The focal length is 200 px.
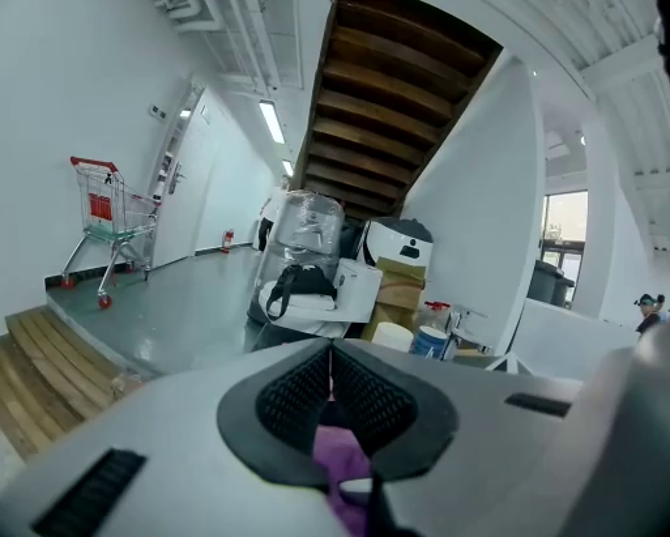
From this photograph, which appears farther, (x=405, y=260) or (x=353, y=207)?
(x=353, y=207)

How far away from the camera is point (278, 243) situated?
1.398 meters

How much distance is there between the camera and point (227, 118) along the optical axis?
6.567 feet

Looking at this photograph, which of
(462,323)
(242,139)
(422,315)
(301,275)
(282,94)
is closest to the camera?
(462,323)

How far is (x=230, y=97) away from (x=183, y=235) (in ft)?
6.432

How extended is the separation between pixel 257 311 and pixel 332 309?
0.644m

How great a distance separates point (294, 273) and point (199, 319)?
2.944ft

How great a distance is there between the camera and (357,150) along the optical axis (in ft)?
6.043

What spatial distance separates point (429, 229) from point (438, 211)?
7.80 inches

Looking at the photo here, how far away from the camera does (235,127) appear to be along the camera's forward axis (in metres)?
2.321

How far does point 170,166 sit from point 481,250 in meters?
2.704

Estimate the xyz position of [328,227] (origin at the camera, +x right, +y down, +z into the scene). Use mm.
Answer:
(-48, -301, 1434)

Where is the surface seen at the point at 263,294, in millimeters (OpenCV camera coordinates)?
(-405, 154, 1080)

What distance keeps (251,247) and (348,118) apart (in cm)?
361.4

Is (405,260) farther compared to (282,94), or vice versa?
(282,94)

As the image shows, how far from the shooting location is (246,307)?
1739mm

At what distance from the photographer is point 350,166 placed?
6.485 ft

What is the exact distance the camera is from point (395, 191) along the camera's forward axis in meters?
2.217

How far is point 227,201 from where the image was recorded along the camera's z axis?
3002mm

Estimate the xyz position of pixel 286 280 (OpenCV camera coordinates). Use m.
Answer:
(-0.261, 0.066, 1.051)

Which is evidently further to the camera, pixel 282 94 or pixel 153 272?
pixel 282 94

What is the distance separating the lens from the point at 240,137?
261.4 centimetres

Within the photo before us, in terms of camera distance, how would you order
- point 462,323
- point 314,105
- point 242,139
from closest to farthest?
point 462,323, point 314,105, point 242,139
